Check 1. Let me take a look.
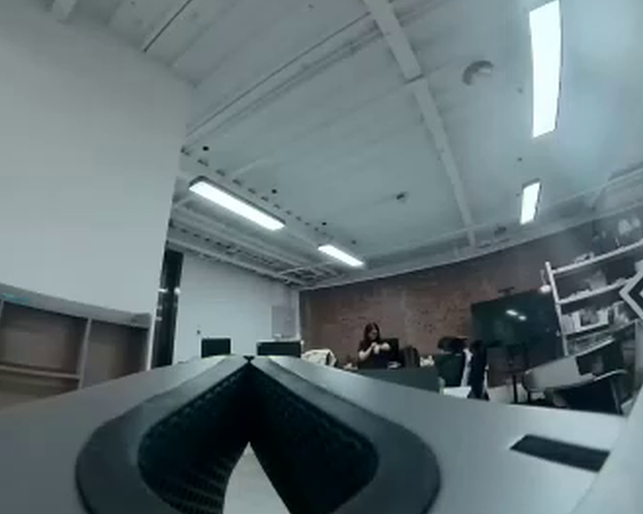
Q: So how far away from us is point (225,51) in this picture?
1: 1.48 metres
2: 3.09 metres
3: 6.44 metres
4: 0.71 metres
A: 1
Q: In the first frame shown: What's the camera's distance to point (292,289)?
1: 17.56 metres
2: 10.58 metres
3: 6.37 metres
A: 3
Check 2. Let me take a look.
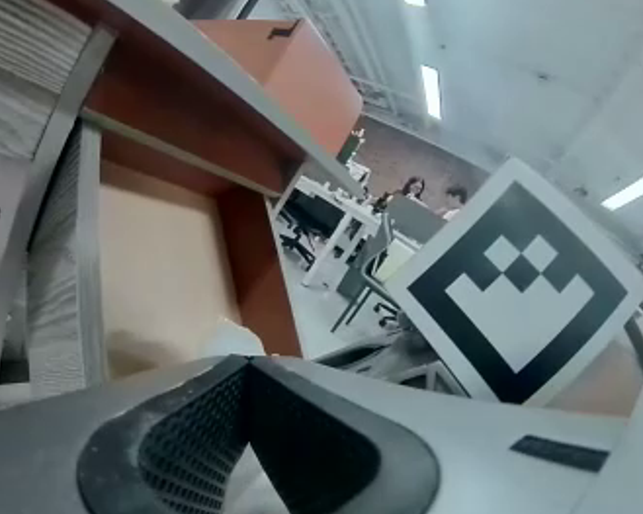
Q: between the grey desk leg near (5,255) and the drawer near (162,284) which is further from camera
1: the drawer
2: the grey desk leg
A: 1
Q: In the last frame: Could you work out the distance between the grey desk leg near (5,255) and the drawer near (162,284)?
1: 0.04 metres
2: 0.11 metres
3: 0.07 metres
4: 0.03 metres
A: 2
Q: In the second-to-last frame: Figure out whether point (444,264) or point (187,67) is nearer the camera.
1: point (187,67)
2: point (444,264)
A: 1
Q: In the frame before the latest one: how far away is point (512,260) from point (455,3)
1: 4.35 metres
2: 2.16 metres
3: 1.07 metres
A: 1
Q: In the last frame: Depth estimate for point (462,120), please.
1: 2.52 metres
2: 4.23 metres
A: 2
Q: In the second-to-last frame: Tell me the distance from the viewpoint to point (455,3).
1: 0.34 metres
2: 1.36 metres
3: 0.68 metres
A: 2
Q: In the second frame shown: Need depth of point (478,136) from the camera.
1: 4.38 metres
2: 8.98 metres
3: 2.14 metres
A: 1
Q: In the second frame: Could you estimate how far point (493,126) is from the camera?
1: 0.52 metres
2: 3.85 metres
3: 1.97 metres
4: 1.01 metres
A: 2
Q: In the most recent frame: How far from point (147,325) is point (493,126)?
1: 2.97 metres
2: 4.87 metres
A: 2
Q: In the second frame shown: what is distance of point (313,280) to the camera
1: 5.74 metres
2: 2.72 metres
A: 2
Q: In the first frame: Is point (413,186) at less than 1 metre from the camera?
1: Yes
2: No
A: 2
